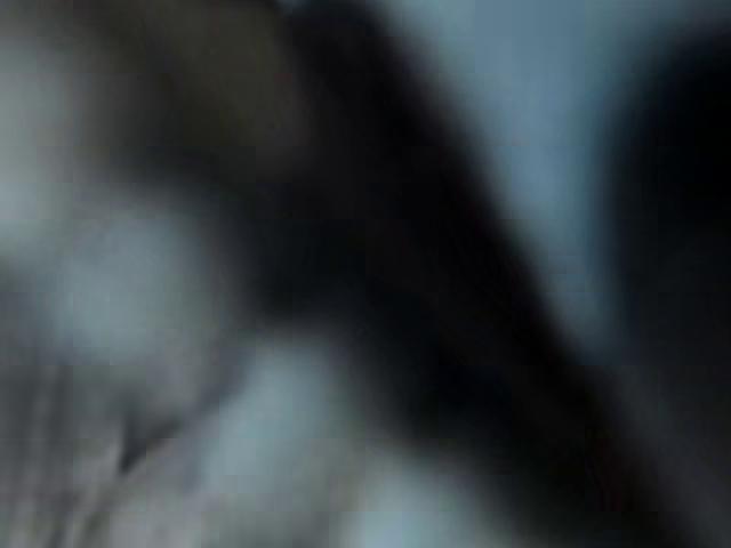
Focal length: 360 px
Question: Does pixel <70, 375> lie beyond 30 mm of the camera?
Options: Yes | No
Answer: Yes

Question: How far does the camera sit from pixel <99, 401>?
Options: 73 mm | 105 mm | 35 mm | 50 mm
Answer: 73 mm

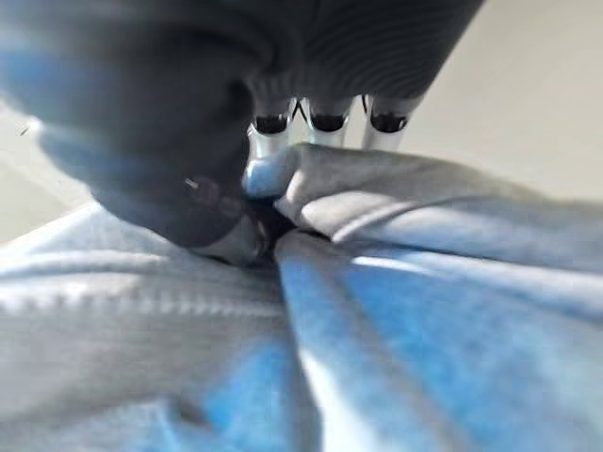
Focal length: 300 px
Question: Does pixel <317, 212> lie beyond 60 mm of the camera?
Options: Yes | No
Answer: Yes

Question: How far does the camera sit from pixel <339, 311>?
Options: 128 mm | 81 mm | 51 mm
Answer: 81 mm

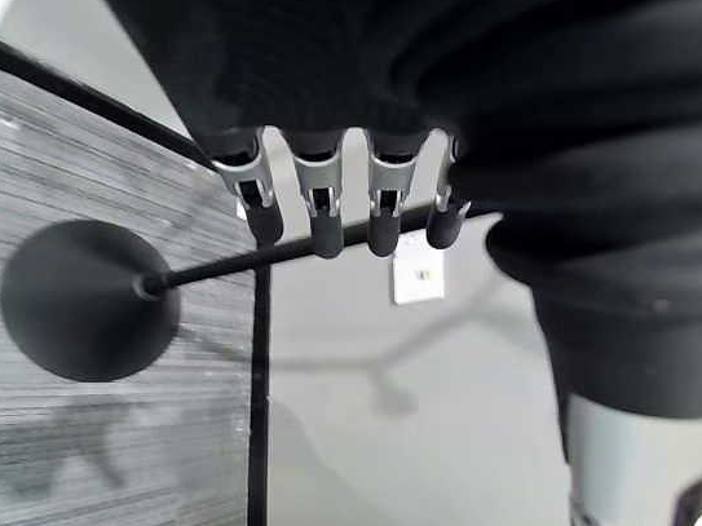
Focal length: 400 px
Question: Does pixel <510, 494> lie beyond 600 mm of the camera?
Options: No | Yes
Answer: No

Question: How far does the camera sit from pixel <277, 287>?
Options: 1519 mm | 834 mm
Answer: 834 mm

